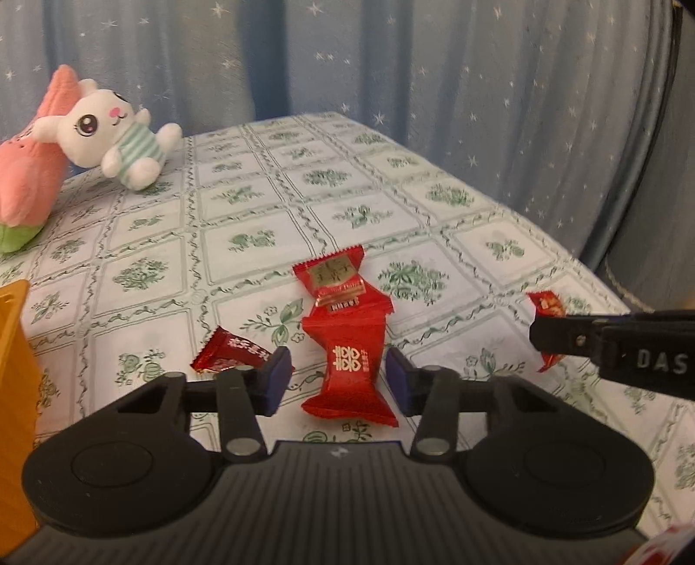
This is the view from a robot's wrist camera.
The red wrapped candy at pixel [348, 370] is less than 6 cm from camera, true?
nope
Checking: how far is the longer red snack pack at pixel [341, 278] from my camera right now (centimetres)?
19.5 cm
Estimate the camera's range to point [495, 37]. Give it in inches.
19.0 in
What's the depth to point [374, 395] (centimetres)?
14.6 cm
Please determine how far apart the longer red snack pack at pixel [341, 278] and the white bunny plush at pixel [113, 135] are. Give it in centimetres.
32.0 cm
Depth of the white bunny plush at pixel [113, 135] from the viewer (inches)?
11.1 in
